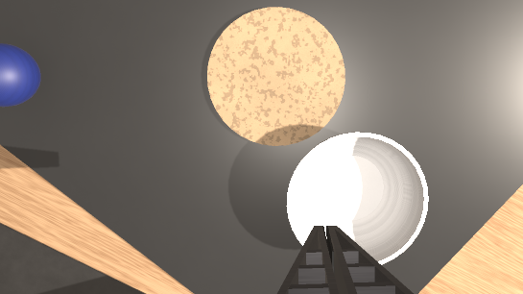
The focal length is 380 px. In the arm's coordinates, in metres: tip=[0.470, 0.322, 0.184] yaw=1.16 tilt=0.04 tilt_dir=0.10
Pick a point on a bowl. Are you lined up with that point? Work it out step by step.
Bowl: at (360, 193)
Spot straight below the gripper: (308, 164)
Error right in the image: about 0.039 m
Error up in the image: about -0.027 m
Image right, in the arm's axes = (cos(yaw), sin(yaw)) = (cos(1.16), sin(1.16)) = (0.399, 0.917)
Image up, in the arm's axes = (-sin(yaw), cos(yaw)) = (-0.917, 0.399)
Move = error right * image right + error up * image up = 0.039 * (0.399, 0.917) + (-0.027) * (-0.917, 0.399) = (0.040, 0.025) m
Target = tip + move = (0.470, 0.322) + (0.040, 0.025) = (0.510, 0.347) m
Length of the move = sqrt(0.040^2 + 0.025^2) = 0.047 m
Lined up (within 0.02 m)? 0.047 >= 0.02, so no
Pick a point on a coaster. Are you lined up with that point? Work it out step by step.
Coaster: at (275, 76)
Spot straight below the gripper: (308, 164)
Error right in the image: about -0.022 m
Error up in the image: about 0.063 m
Image right, in the arm's axes = (cos(yaw), sin(yaw)) = (cos(1.16), sin(1.16)) = (0.399, 0.917)
Image up, in the arm's axes = (-sin(yaw), cos(yaw)) = (-0.917, 0.399)
Move = error right * image right + error up * image up = -0.022 * (0.399, 0.917) + 0.063 * (-0.917, 0.399) = (-0.067, 0.005) m
Target = tip + move = (0.470, 0.322) + (-0.067, 0.005) = (0.403, 0.327) m
Length of the move = sqrt((-0.067)^2 + 0.005^2) = 0.067 m
Lined up (within 0.02 m)? 0.067 >= 0.02, so no
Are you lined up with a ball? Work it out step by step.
Ball: at (0, 74)
Spot straight below the gripper: (308, 164)
Error right in the image: about -0.191 m
Error up in the image: about 0.071 m
Image right, in the arm's axes = (cos(yaw), sin(yaw)) = (cos(1.16), sin(1.16)) = (0.399, 0.917)
Image up, in the arm's axes = (-sin(yaw), cos(yaw)) = (-0.917, 0.399)
Move = error right * image right + error up * image up = -0.191 * (0.399, 0.917) + 0.071 * (-0.917, 0.399) = (-0.141, -0.147) m
Target = tip + move = (0.470, 0.322) + (-0.141, -0.147) = (0.329, 0.175) m
Length of the move = sqrt((-0.141)^2 + (-0.147)^2) = 0.204 m
Lined up (within 0.02 m)? 0.204 >= 0.02, so no
